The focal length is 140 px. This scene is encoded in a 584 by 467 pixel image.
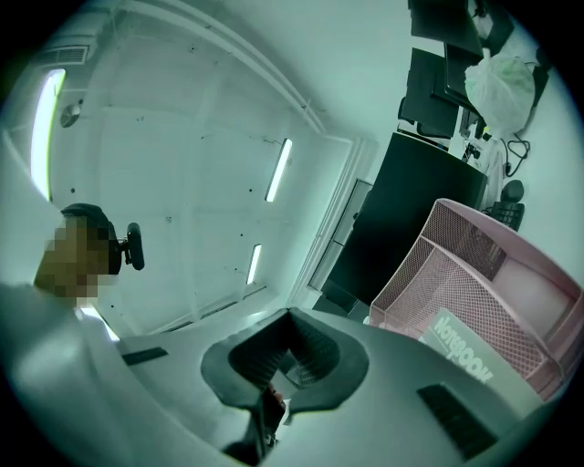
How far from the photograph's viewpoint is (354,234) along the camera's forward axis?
1.330ft

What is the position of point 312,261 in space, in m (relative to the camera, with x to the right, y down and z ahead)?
(0.487, 0.623, 3.380)

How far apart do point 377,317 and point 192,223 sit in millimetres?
2503

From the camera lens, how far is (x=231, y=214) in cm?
250.0

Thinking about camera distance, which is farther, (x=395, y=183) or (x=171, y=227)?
(x=171, y=227)

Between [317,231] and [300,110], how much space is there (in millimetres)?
2376

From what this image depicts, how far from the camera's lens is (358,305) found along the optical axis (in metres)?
0.585

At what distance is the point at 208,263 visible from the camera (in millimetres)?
2517

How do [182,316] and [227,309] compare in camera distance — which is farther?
[227,309]

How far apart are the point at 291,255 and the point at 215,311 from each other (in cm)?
261.2

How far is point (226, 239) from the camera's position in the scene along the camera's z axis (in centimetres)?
266.4

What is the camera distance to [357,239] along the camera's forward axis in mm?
403

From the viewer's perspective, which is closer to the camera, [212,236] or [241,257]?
[212,236]

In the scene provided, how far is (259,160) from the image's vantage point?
241.1cm

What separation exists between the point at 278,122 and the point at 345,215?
98.21 inches

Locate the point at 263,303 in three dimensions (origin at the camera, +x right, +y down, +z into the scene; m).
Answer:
(-0.924, 2.077, 3.975)

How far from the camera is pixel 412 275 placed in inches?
10.19
